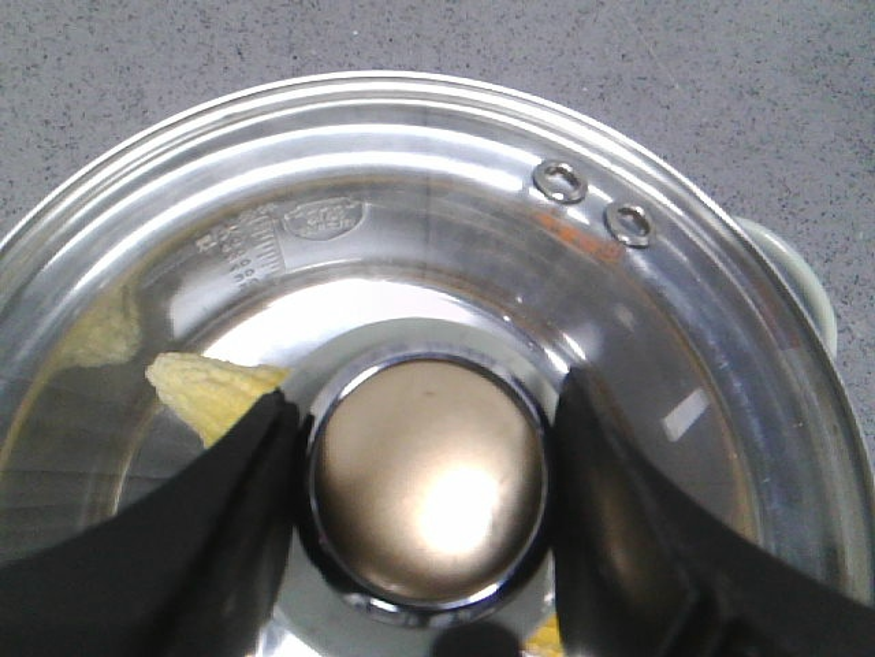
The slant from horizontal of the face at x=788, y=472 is 37°.
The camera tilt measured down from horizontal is 70°.
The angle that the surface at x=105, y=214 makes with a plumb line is 44°.
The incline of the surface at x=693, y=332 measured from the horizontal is 52°.
